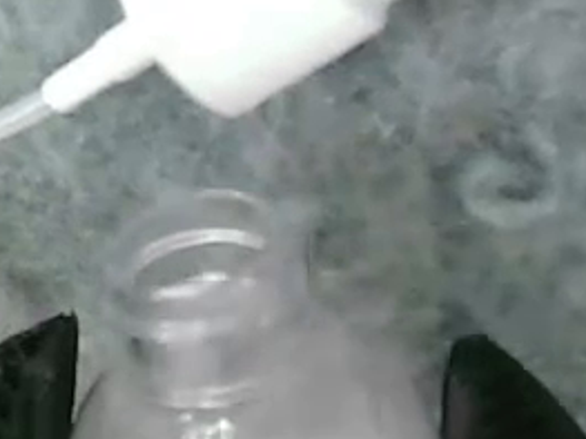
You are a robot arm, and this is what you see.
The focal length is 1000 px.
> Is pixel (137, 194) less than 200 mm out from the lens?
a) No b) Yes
b)
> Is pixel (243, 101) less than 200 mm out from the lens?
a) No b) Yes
b)
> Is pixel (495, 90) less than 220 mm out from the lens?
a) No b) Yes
b)
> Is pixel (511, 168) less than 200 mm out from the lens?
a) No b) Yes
b)
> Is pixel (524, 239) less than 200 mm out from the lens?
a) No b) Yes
b)
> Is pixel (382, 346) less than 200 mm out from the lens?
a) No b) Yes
b)
